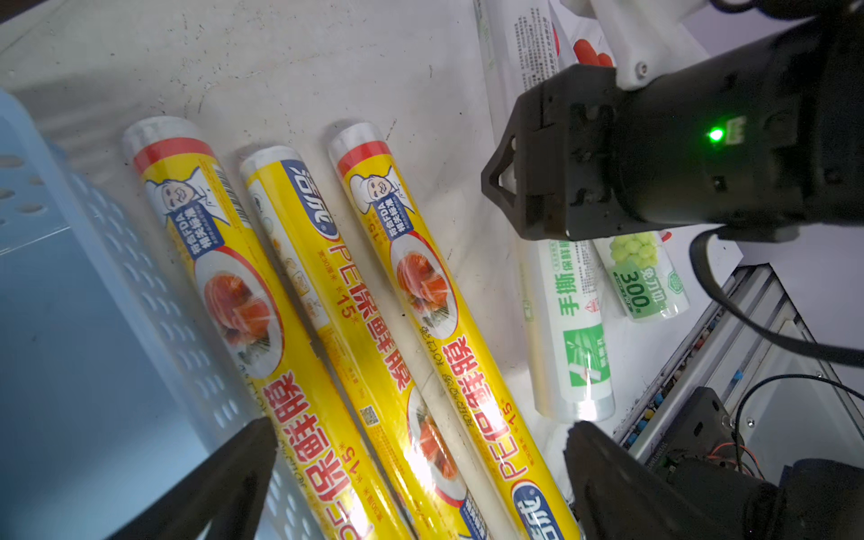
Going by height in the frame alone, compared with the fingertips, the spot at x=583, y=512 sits lower.
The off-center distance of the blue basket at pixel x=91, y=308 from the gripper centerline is 7.4 inches left.
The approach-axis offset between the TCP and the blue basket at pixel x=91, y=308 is 3.1 inches.
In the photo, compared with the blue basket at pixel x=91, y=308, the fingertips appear lower.
